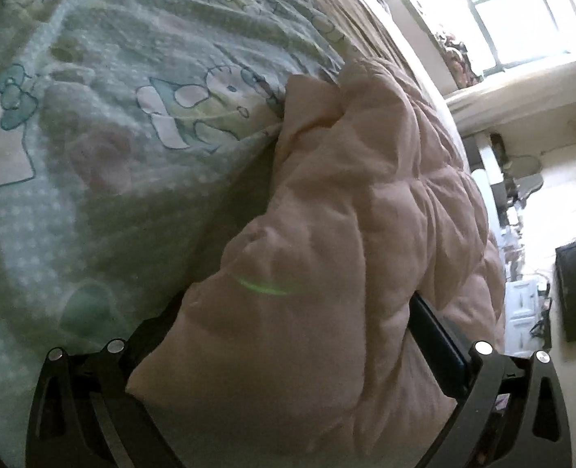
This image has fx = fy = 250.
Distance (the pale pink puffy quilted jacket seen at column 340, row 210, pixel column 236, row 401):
6.9 cm.
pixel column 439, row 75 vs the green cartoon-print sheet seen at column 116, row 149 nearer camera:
The green cartoon-print sheet seen at column 116, row 149.
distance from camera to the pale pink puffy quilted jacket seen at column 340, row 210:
8.6 cm.
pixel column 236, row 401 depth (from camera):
5.5 cm.
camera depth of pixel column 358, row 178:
8.9 cm.
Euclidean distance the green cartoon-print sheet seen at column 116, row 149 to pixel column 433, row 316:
15.3 cm.
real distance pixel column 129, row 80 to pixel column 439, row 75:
284.5 cm.
